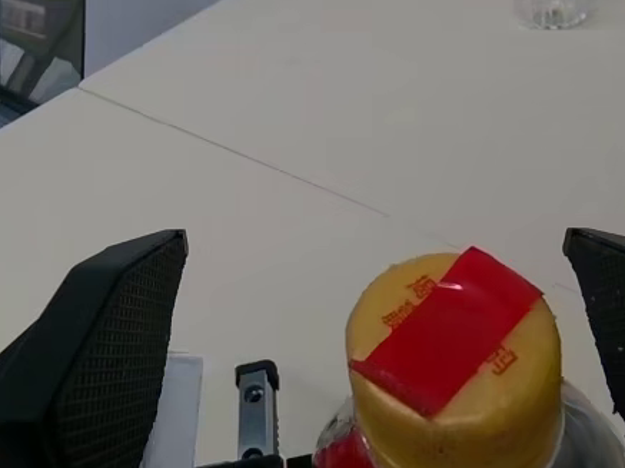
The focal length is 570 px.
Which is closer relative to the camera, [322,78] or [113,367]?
[113,367]

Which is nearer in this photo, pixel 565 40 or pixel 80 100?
pixel 565 40

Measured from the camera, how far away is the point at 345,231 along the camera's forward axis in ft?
1.224

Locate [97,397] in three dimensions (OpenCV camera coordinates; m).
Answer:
(-0.025, 0.019, 0.067)

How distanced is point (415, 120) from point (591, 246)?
368 millimetres

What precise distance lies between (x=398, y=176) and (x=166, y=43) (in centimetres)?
43.0

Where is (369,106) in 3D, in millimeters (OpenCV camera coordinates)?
(49, -109, 476)

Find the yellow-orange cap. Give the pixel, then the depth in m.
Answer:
(498,408), 0.079 m

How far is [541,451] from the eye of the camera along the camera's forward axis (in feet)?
0.272

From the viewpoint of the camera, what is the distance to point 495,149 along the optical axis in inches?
15.62

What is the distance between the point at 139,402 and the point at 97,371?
0.015 metres

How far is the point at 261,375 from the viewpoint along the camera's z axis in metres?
0.199

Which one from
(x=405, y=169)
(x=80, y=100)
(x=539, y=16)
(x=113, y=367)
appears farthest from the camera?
(x=80, y=100)

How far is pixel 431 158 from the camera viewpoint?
40.6 cm

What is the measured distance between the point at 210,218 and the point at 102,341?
35.0 cm

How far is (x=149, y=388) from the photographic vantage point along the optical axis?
83 mm

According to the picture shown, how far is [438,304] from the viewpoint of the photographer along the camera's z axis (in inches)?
3.43

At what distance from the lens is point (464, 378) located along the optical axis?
8.0cm
